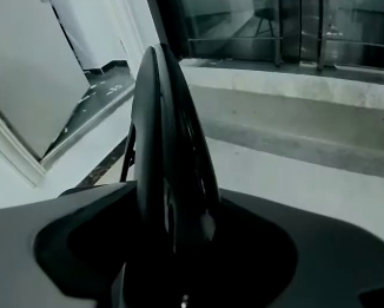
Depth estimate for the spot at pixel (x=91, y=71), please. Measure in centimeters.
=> Around 155.6 centimeters
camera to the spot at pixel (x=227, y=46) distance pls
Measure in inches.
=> Around 40.7 inches
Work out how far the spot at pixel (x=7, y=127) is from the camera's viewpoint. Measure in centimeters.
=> Around 57.2 centimeters
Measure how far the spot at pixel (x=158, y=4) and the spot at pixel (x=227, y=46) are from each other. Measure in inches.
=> Around 22.3 inches
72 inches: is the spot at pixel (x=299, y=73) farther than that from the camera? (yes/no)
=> No
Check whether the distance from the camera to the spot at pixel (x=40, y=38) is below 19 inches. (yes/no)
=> No
